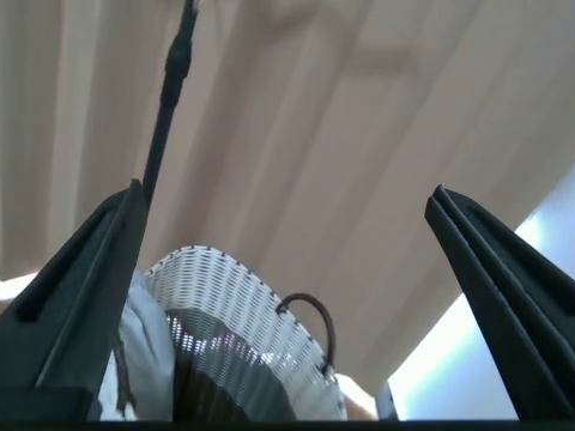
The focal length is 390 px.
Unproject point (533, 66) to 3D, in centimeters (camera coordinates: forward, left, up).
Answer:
(78.7, -47.8, 29.1)

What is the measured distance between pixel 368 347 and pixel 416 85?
0.785 m

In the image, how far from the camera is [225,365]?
2.508 ft

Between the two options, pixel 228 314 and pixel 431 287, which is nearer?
pixel 228 314

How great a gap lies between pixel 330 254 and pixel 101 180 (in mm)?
589

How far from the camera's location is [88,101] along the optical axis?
2.504ft

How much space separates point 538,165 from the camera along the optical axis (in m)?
0.851

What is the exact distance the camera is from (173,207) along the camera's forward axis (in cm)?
91.4

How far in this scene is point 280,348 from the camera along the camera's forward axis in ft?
2.234

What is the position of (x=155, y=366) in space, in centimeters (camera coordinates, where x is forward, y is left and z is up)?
(56.2, 19.6, -22.4)

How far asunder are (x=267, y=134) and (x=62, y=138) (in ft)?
1.437

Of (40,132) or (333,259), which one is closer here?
(40,132)

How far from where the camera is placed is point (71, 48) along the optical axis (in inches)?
27.50

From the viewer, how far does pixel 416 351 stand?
1.103 meters

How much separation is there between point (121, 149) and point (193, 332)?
1.381 feet

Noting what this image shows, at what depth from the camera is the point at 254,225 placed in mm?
957

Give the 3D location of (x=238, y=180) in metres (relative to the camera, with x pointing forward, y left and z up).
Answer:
(0.882, 0.112, 0.080)

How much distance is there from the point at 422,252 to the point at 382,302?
7.70 inches

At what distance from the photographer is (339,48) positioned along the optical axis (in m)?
0.743

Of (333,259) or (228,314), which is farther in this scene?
(333,259)

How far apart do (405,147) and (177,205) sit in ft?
1.746
